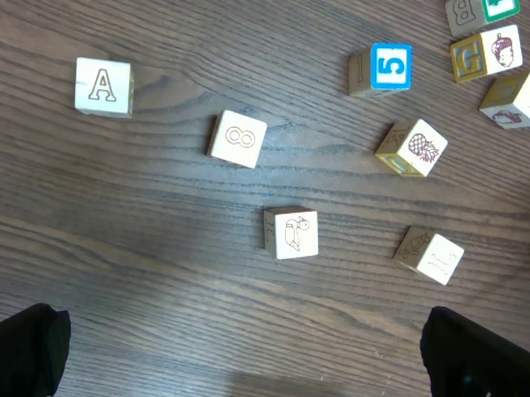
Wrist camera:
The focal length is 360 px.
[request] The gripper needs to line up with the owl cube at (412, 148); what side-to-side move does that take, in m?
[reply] Right: 0.126m
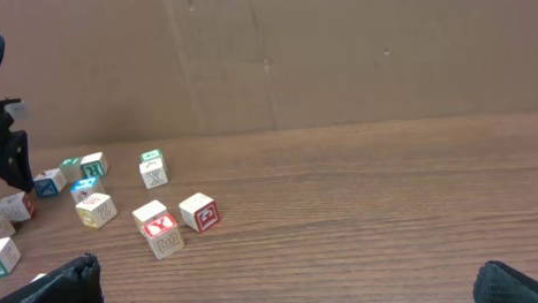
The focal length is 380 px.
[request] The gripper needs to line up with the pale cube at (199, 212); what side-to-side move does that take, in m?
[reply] Left: 0.110m
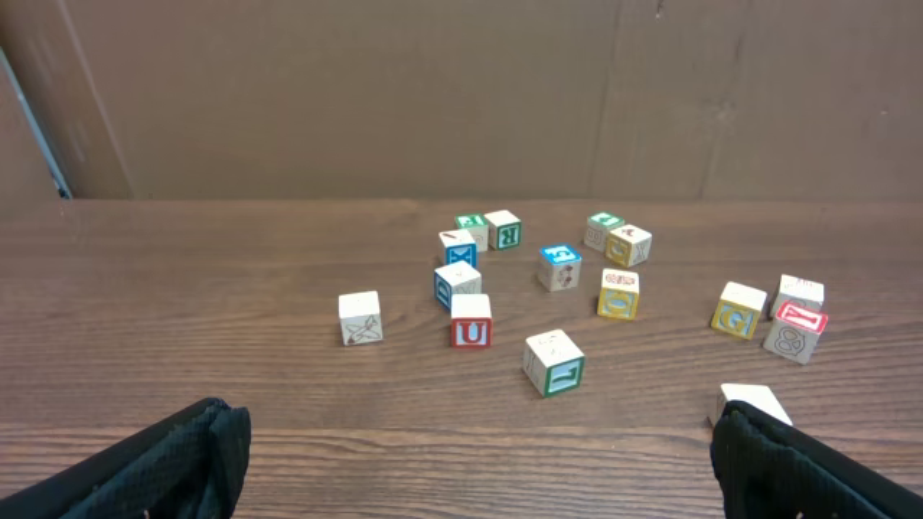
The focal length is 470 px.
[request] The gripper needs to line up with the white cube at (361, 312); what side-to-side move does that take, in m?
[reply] Left: 0.077m
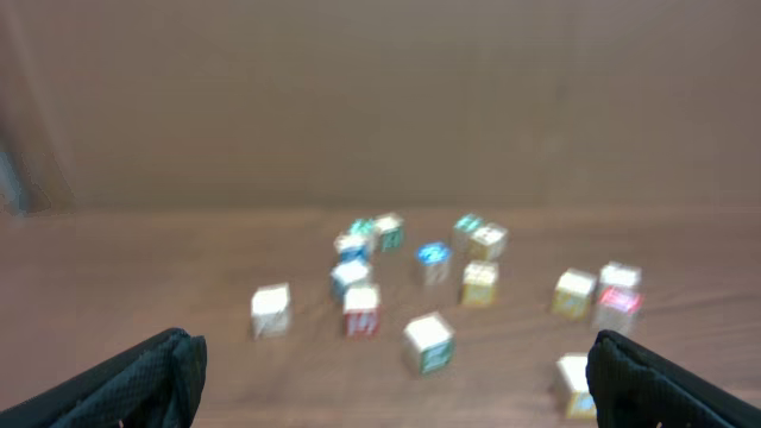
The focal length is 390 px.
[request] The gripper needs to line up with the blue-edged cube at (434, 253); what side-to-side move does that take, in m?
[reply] Right: 0.060m
